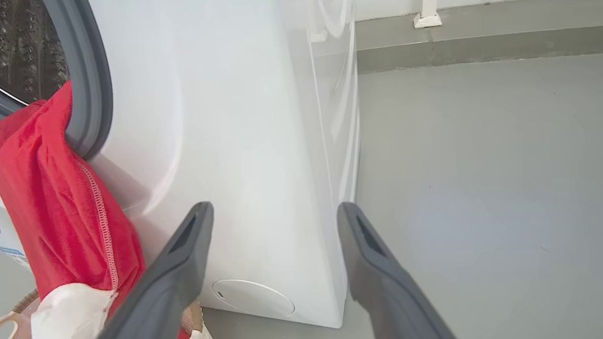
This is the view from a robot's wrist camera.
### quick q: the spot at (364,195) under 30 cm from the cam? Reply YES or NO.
NO.

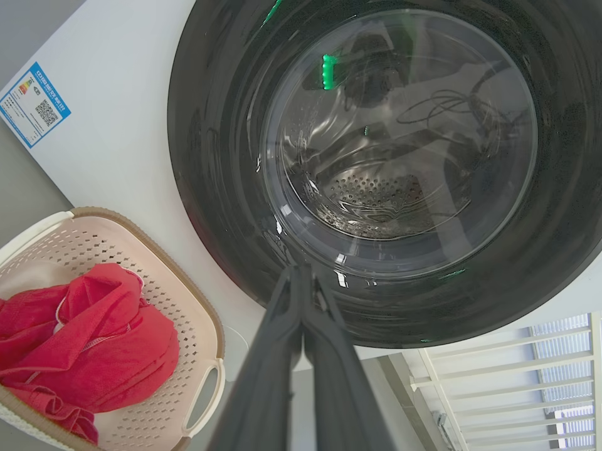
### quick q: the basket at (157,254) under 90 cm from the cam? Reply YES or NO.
YES.

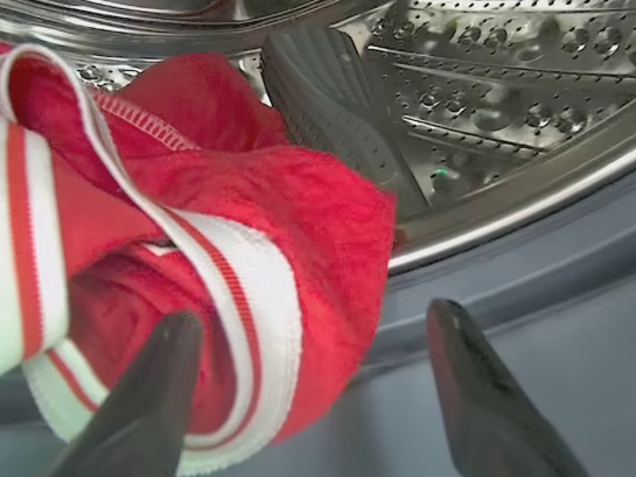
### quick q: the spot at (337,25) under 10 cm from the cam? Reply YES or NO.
NO.

